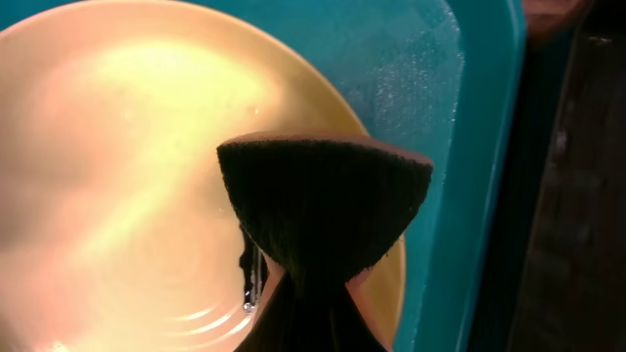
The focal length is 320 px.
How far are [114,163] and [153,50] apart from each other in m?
0.049

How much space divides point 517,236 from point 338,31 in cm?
9.8

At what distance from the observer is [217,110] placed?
127 millimetres

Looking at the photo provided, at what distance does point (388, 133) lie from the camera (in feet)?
0.419

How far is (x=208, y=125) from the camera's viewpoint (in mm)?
128

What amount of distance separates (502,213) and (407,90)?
0.189 feet

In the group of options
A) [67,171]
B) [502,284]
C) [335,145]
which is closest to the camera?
[335,145]

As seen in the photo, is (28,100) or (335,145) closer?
(335,145)

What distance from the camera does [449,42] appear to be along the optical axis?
12.4cm

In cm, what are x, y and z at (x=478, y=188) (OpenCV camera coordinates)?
(6.3, 0.5, 11.8)

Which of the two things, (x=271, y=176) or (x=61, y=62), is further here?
(x=61, y=62)

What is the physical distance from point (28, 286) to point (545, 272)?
220 mm

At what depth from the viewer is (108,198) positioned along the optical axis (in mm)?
132

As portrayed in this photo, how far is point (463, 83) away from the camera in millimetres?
124

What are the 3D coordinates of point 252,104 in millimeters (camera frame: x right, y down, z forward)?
(-23, -28, 127)

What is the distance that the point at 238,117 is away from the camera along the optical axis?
12.7 centimetres

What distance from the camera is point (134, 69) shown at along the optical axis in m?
0.126
